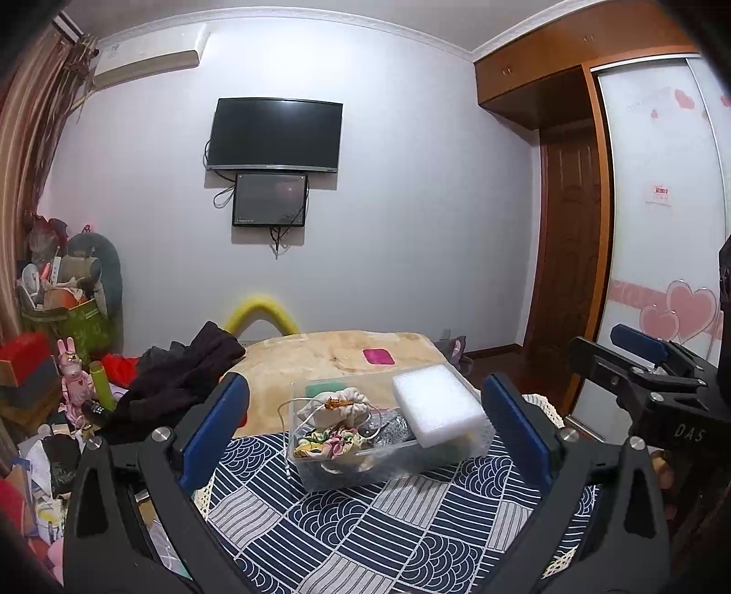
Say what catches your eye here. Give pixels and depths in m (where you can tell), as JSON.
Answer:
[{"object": "blue-and-white patterned cloth", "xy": [366, 526], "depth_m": 0.237}, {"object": "wardrobe", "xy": [663, 206]}, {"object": "cream drawstring pouch", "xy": [341, 405], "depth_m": 0.292}, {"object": "white foam block", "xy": [437, 405], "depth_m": 0.296}, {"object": "clear plastic box", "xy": [347, 475]}, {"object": "green crate", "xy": [73, 320]}]

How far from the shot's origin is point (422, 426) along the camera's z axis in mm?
269

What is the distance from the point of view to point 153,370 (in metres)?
0.684

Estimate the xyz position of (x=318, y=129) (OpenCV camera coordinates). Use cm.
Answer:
(-26.3, -91.3, 134.2)

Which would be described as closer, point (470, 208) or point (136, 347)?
point (136, 347)

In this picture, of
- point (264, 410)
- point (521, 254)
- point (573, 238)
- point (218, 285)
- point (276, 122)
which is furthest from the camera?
point (521, 254)

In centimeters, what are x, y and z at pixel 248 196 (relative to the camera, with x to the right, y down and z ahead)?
(-61.3, -51.5, 131.1)

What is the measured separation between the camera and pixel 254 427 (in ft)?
1.756

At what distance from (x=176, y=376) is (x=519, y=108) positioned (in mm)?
2557

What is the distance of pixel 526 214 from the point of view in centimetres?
204.2

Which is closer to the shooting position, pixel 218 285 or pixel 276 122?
pixel 276 122

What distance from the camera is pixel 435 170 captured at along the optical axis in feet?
5.545

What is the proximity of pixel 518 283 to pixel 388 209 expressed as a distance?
1.344 m

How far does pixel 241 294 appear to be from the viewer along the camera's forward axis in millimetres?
1481

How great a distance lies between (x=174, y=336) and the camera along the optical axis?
4.535ft

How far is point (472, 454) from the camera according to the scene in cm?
31.8

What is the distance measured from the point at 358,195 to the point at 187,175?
100.9 centimetres

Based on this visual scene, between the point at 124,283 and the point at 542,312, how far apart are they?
9.987 feet
